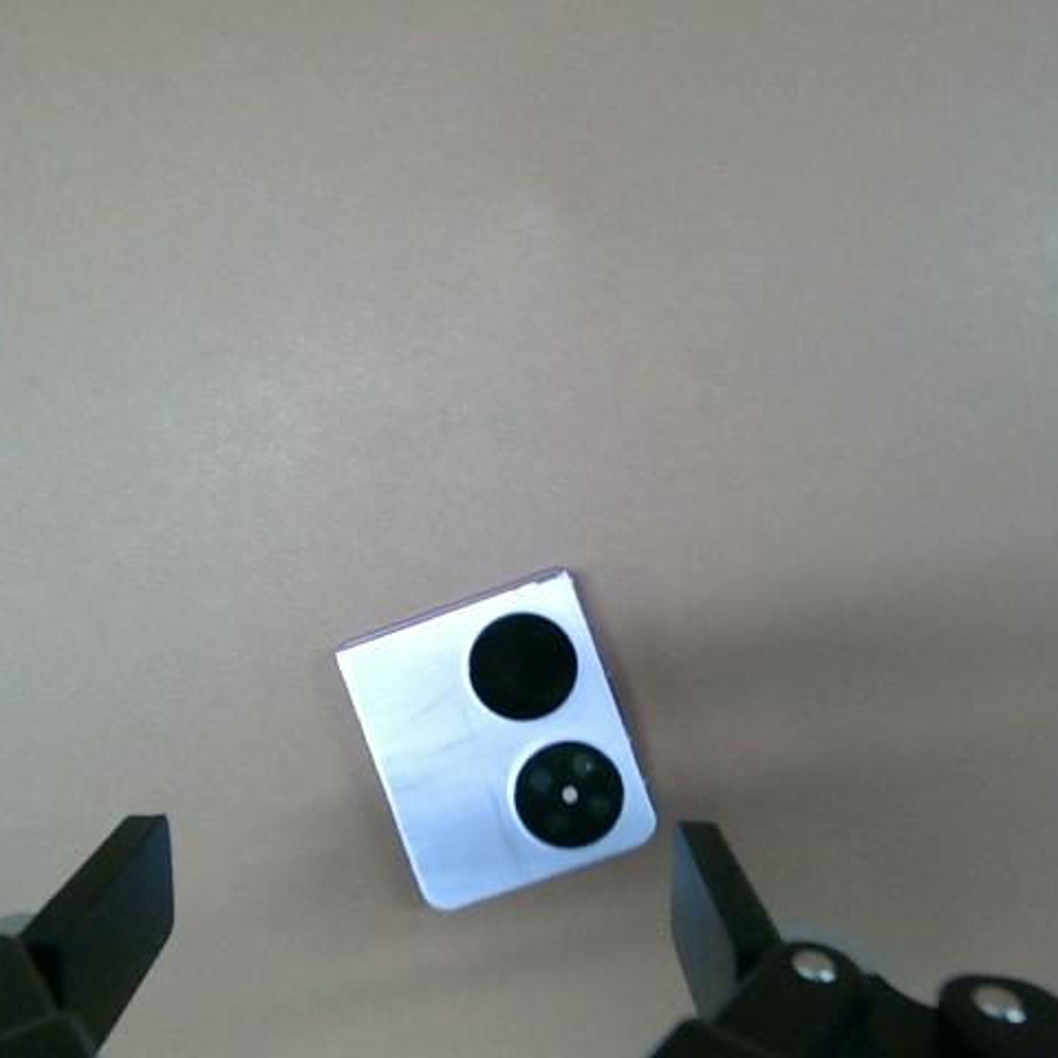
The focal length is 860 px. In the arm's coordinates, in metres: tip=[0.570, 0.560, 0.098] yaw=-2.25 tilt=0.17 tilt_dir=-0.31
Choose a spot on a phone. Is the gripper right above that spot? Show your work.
Phone: at (499, 741)
Spot straight below the gripper: (465, 749)
Offset right in the image ≈ 0.010 m
Offset up in the image ≈ 0.003 m
Image right, in the arm's axes = (cos(yaw), sin(yaw)) = (cos(-2.25), sin(-2.25)) = (-0.628, -0.778)
Image up, in the arm's axes = (-sin(yaw), cos(yaw)) = (0.778, -0.628)
Move = offset right × image right + offset up × image up = 0.010 × (-0.628, -0.778) + 0.003 × (0.778, -0.628) = (-0.004, -0.010) m
New position = tip + move = (0.570, 0.560) + (-0.004, -0.010) = (0.566, 0.550) m
Length of the move = √((-0.004)² + (-0.010)²) = 0.011 m
Lined up (within 0.02 m)? 0.011 < 0.02, so yes
